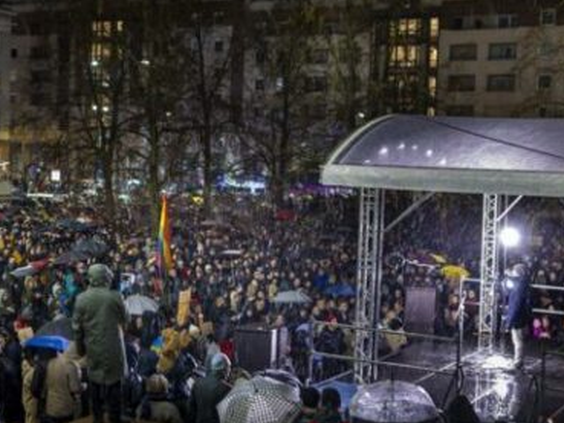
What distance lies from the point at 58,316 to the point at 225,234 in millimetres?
15079

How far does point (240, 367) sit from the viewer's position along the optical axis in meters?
13.7

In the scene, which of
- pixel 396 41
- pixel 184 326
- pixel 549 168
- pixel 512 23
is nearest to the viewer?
pixel 549 168

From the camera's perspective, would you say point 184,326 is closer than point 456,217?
Yes

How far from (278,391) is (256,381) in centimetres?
25

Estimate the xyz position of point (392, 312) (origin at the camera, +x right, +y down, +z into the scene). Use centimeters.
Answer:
(193, 178, 1710)

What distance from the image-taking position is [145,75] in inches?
1277

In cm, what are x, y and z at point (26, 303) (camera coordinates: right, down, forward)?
(-449, 161, 1661)

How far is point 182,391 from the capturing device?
10639mm

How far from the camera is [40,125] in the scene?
3406cm

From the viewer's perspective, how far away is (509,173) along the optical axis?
11857 mm

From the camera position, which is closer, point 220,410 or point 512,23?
point 220,410

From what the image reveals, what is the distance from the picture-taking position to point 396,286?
1970cm

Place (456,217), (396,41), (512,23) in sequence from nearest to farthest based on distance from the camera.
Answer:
(456,217) < (396,41) < (512,23)

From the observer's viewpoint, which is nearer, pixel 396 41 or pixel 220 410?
pixel 220 410

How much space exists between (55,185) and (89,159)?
17.9 meters

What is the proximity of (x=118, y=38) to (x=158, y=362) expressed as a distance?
71.2 feet

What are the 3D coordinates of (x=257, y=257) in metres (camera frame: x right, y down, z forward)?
(-0.59, 1.08, 22.54)

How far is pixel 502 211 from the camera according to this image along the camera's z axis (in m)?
16.6

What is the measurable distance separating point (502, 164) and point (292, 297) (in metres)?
5.50

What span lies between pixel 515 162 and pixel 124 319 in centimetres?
576

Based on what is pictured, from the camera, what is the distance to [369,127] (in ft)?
45.5

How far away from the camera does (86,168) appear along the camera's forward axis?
3223 cm
